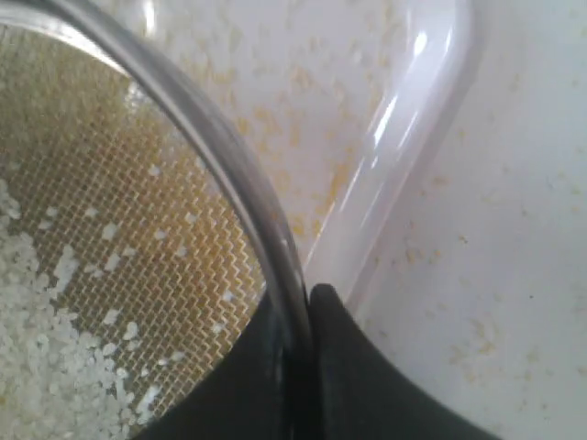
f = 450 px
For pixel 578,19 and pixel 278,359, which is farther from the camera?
pixel 578,19
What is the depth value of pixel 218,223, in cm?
14 centimeters
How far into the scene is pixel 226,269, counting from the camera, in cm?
14 centimeters
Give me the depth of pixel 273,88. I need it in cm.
15 centimeters
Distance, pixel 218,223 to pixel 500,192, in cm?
10 centimeters
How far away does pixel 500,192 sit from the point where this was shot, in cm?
15 centimeters
